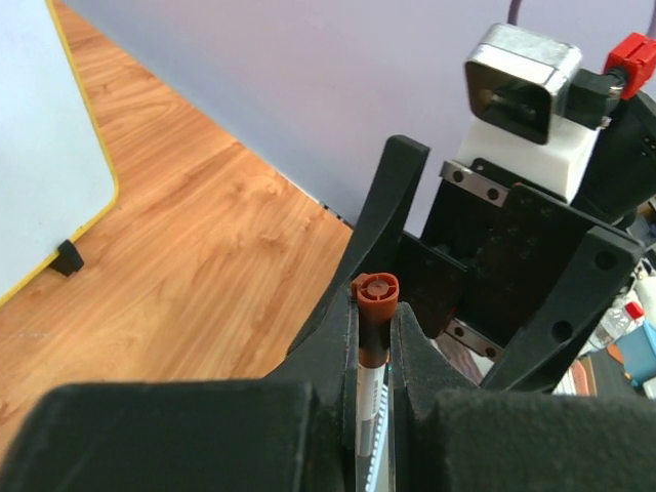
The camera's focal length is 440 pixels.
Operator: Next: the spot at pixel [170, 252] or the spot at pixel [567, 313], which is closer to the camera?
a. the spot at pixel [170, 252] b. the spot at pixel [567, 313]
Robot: b
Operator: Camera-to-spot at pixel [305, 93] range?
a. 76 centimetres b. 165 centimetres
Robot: a
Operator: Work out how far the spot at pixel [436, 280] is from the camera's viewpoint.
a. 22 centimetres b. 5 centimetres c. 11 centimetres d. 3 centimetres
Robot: a
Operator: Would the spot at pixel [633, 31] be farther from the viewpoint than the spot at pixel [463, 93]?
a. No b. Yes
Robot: a
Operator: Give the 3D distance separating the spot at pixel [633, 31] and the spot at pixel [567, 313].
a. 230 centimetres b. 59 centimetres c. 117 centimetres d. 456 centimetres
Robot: b
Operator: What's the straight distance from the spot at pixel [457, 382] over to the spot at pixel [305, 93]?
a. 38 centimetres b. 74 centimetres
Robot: b
